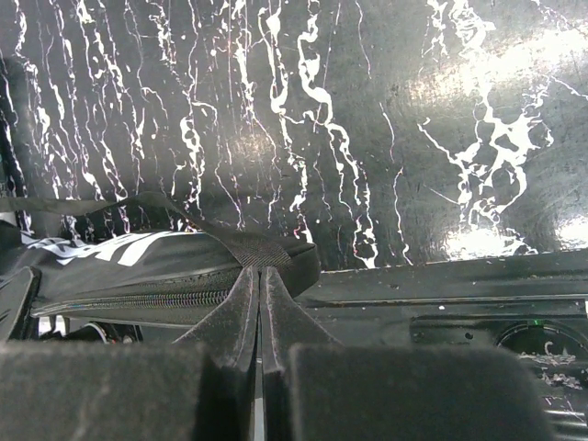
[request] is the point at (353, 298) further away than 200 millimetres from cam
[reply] yes
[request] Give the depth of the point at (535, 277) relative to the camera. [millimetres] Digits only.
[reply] 324
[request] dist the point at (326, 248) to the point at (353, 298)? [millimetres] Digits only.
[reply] 56
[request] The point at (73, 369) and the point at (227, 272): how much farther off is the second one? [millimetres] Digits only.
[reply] 162
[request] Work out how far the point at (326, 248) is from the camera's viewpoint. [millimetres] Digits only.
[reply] 407
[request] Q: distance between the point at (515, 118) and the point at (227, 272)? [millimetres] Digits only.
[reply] 253
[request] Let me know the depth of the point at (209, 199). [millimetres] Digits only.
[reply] 471
